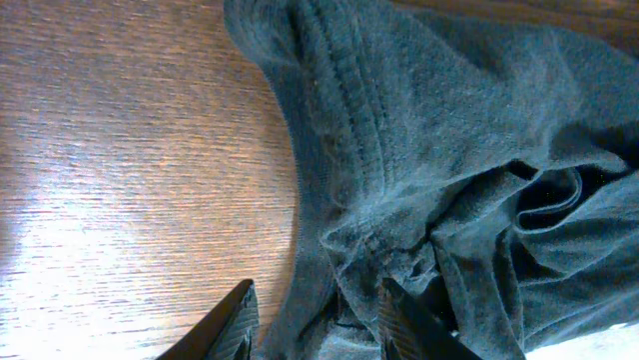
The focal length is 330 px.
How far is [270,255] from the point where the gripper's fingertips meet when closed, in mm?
56

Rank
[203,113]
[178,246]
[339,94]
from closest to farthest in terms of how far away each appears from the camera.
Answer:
[339,94] → [203,113] → [178,246]

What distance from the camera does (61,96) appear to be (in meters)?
0.10

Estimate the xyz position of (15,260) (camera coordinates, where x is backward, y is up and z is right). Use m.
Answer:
(-0.125, -0.031, -0.119)

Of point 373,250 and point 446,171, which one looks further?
point 373,250

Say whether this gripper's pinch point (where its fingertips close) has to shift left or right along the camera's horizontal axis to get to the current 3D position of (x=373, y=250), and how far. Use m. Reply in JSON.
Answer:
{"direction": "right", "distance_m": 0.022}

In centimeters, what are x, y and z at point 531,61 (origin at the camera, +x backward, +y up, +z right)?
(-10.7, 4.0, 7.1)

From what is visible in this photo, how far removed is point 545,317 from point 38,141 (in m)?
0.24

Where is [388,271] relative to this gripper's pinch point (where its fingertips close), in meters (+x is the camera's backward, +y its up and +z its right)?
(-0.038, -0.004, 0.029)

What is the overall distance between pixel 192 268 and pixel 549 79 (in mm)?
159

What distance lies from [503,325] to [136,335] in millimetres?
178

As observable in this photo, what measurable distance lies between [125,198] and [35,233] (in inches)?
1.44

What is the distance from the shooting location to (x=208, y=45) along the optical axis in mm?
104

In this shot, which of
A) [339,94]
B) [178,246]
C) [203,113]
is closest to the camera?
[339,94]

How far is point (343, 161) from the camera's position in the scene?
98 millimetres

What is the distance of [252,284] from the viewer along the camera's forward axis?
0.295 feet

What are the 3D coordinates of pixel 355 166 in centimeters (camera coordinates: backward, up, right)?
(-9.9, 0.4, 1.1)

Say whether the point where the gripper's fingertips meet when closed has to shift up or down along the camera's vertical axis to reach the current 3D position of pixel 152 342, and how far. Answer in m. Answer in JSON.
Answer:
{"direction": "down", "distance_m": 0.046}

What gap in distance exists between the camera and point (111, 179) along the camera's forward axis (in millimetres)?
118

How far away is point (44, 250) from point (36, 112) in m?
0.06

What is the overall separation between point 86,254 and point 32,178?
0.04 meters

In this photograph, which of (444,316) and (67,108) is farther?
(444,316)

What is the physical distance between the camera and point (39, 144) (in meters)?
0.11

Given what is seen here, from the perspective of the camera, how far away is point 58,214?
0.394 ft

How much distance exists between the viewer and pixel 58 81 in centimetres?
10.1

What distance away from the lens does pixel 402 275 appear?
135 millimetres
